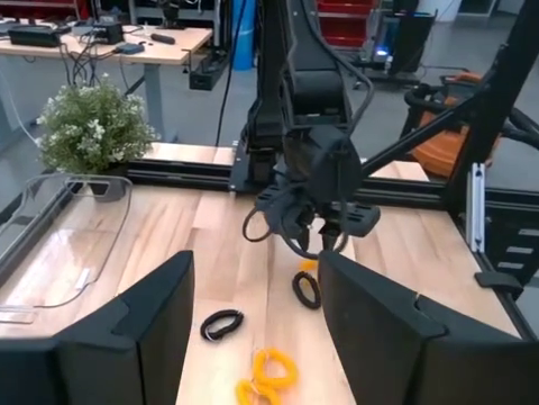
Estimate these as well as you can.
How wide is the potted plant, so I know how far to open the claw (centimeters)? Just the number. 16.3
